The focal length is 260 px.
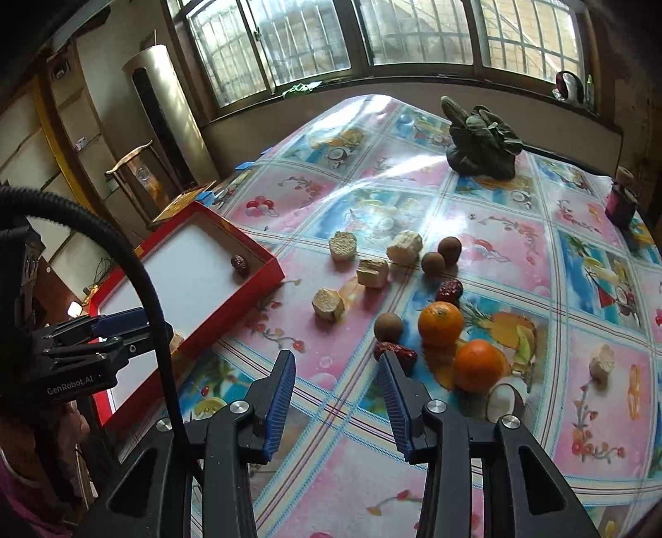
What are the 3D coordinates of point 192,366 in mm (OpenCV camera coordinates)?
(-135, 70, 212)

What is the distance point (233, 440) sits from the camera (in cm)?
6.1

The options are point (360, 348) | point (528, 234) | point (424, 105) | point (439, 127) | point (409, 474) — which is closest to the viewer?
point (409, 474)

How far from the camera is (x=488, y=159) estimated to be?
0.301 metres

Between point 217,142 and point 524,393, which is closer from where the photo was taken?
point 524,393

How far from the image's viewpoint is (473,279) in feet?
0.676

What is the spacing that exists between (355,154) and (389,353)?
0.376 m

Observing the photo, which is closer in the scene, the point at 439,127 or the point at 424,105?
the point at 439,127

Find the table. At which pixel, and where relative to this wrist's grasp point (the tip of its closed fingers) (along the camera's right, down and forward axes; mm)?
(331,475), offset (-2, 80, 5)

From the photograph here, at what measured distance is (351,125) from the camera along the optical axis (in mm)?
409

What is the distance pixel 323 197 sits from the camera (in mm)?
356

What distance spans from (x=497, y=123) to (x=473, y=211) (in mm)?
210

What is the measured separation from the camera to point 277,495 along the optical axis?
12.9 centimetres

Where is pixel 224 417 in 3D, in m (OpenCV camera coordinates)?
(-0.035, 0.040, 0.070)

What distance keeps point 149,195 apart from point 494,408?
189.7cm

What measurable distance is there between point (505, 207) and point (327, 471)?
1.122ft

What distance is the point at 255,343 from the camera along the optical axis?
0.708 feet

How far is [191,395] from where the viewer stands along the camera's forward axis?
192mm
